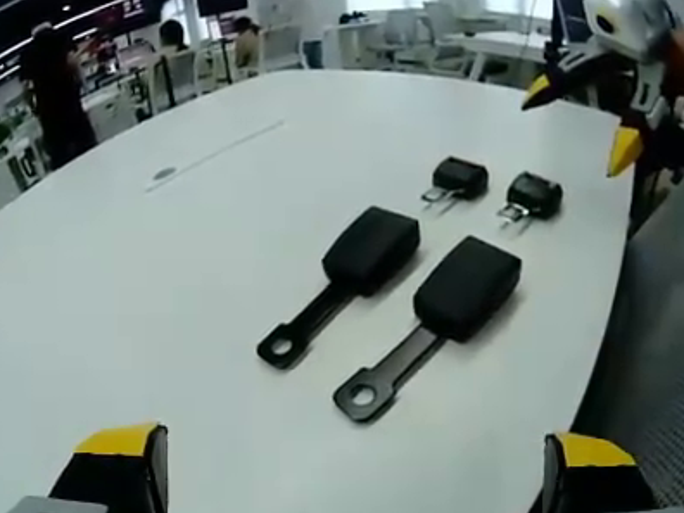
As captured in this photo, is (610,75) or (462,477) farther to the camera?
(610,75)

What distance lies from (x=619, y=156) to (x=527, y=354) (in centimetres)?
20.5

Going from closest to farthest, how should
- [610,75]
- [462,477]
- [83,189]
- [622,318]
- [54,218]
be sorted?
[462,477], [622,318], [610,75], [54,218], [83,189]

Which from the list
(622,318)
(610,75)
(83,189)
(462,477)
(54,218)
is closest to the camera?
(462,477)

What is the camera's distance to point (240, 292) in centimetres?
29.7

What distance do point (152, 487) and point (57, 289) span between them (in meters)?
0.391

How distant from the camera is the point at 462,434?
0.605 feet

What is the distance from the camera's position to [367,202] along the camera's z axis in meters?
0.379

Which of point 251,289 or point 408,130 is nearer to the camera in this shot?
point 251,289

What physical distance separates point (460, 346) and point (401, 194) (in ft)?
0.652

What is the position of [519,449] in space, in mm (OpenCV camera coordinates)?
(99, 109, 169)

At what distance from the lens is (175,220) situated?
409 millimetres

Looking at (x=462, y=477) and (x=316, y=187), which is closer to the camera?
(x=462, y=477)

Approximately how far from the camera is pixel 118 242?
0.391 m

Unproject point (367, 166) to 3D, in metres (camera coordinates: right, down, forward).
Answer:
(0.031, -0.110, 0.443)

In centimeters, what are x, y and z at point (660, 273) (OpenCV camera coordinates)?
(25.8, 1.3, 21.6)

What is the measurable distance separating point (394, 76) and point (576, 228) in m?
0.674

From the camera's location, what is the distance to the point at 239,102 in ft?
2.650

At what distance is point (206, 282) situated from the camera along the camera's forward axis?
31.3 cm

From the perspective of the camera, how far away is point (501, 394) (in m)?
0.199

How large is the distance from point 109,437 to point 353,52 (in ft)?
10.742

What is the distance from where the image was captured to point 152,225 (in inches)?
16.10

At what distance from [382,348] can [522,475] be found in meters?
0.123
